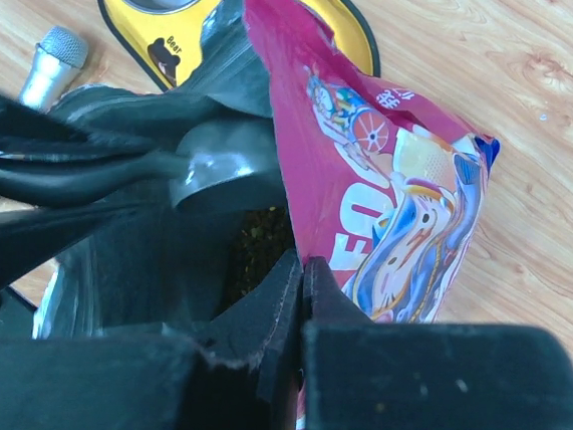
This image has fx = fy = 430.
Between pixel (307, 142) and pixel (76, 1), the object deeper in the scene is pixel (76, 1).
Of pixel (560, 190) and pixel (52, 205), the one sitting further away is pixel (560, 190).
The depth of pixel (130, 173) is 18.7 centimeters.
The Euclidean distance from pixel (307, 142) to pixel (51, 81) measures 45.8 centimeters.
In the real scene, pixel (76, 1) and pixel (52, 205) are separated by 47.3 centimeters, point to point.
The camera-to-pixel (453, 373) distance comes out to 3.1 centimeters.
